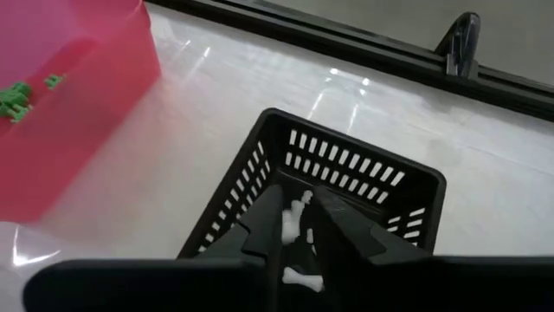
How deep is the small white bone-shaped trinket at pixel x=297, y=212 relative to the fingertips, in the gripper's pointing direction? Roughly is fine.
3 inches
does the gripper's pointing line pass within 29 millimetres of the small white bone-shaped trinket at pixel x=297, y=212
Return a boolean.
false
